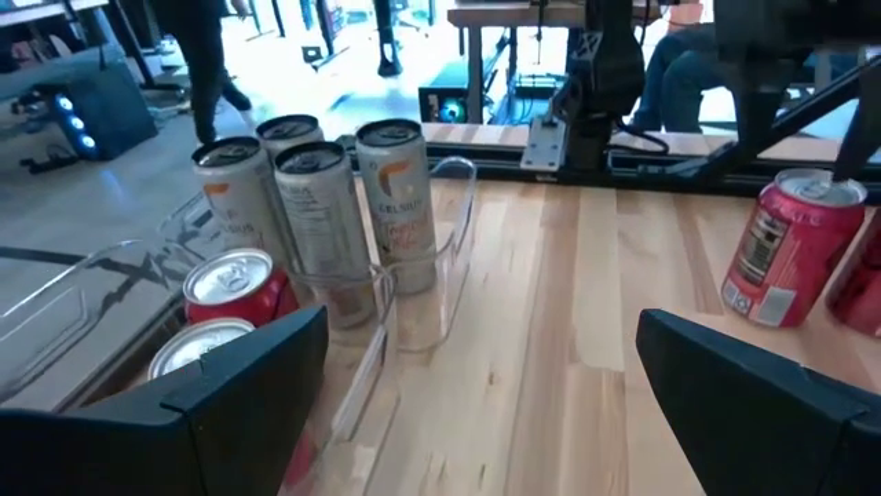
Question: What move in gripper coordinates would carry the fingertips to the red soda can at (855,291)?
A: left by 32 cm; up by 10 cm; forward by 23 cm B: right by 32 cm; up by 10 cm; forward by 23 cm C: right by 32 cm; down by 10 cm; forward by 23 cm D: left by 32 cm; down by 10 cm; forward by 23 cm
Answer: C: right by 32 cm; down by 10 cm; forward by 23 cm

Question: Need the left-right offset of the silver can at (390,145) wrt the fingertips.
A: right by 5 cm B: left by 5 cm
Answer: B: left by 5 cm

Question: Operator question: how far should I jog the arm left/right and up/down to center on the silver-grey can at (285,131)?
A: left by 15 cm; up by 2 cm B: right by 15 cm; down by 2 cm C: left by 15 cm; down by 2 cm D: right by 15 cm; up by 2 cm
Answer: A: left by 15 cm; up by 2 cm

